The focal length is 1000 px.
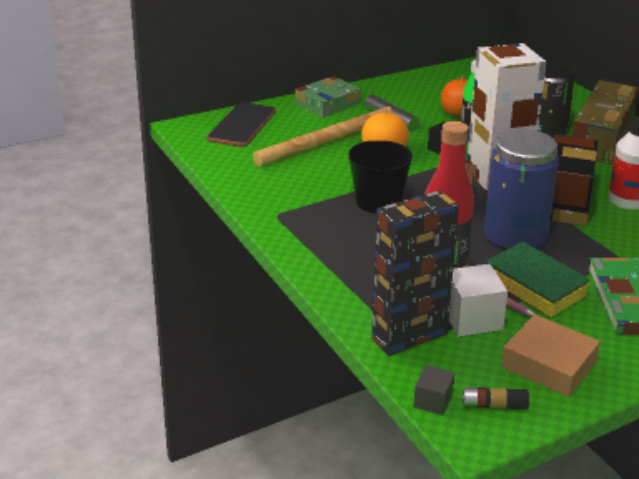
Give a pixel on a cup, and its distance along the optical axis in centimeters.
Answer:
(378, 182), 138.7 centimeters

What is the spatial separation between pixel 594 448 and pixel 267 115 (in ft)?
3.303

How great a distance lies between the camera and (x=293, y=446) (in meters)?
2.107

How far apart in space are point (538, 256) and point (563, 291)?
7.9cm

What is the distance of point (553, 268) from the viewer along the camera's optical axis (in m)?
1.264

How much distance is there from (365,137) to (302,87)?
0.752 ft

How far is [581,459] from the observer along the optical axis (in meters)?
2.069

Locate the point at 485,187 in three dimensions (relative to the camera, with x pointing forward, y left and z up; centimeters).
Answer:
(148.5, -24.8, 7.8)

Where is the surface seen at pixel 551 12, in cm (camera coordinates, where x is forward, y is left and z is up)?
(183.8, -43.9, 42.9)

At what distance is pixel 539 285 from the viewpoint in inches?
48.55

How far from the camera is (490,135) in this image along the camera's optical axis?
1.438 meters

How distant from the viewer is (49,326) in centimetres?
244.0

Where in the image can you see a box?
(328, 97)

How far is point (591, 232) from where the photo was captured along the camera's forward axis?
1392 millimetres

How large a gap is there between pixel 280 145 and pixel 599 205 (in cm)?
49.4

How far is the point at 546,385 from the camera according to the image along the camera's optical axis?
1116mm
